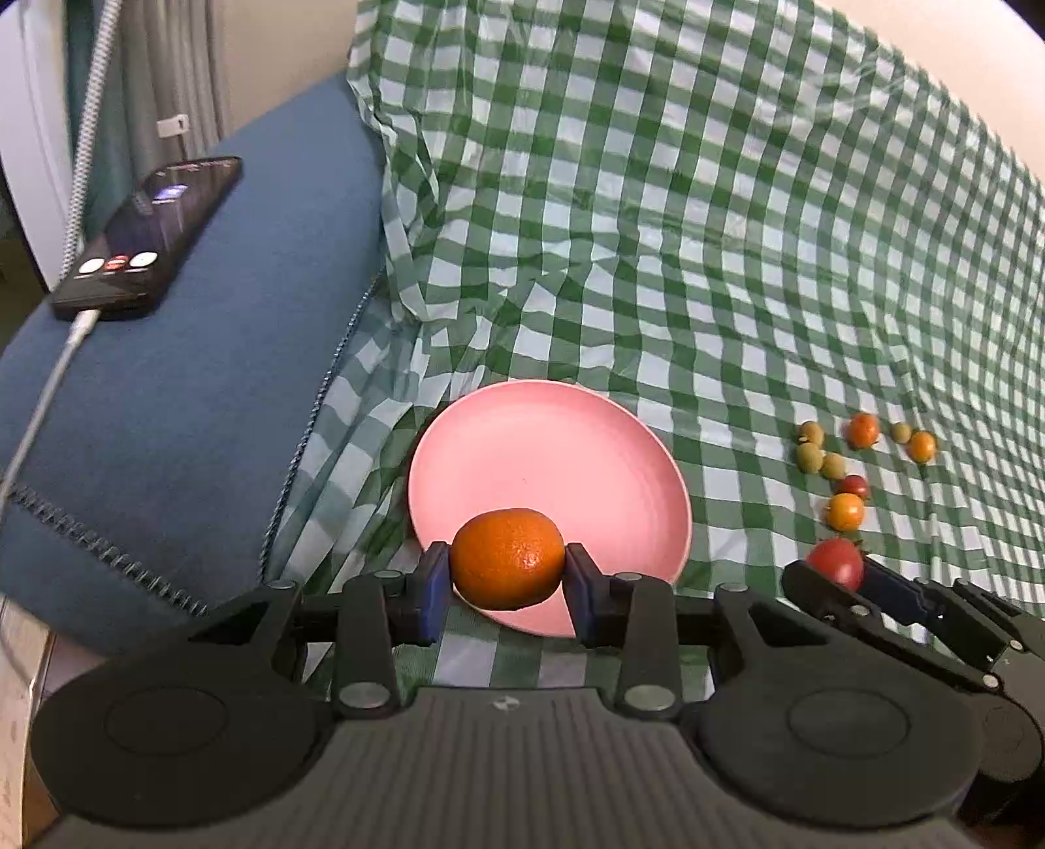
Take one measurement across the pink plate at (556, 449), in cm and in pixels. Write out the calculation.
True span: about 19.7 cm
Opposite edges: (414, 454), (686, 491)
Span in the image = sqrt((686 - 414)^2 + (491 - 454)^2) = 275 px
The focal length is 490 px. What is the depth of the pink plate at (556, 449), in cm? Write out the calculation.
Distance from the camera = focal length * true span / span in the image = 490 * 19.7 / 275 = 35.1 cm
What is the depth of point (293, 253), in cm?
26.8
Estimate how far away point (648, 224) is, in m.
0.559
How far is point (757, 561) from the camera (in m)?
0.339
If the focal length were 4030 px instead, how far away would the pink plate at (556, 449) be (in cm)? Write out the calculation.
Distance from the camera = focal length * true span / span in the image = 4030 * 19.7 / 275 = 288.7 cm
